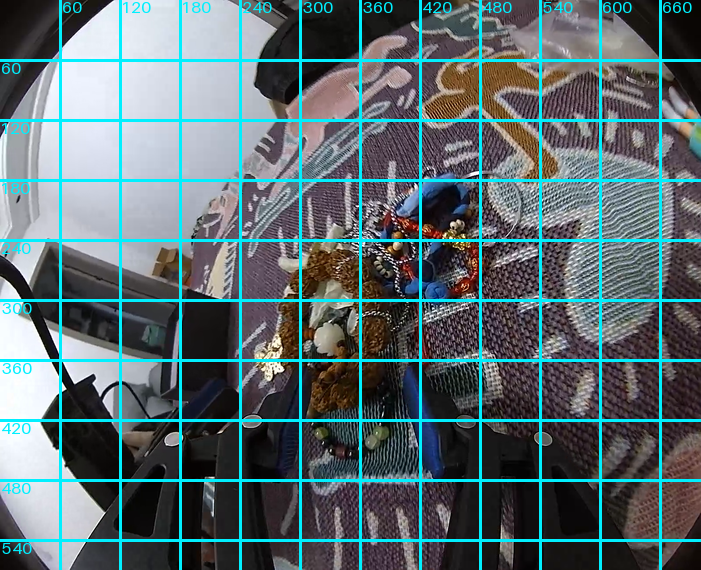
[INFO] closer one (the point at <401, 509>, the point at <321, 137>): the point at <401, 509>
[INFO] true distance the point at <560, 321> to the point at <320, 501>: 17.0 cm
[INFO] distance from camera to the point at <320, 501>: 13.8 cm
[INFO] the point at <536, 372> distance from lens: 9.0 cm
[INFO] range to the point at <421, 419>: 8.0 cm
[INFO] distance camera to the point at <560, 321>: 8.9 cm
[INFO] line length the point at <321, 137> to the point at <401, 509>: 35.8 cm
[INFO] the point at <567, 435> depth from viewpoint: 7.2 cm
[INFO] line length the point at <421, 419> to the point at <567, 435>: 6.4 cm
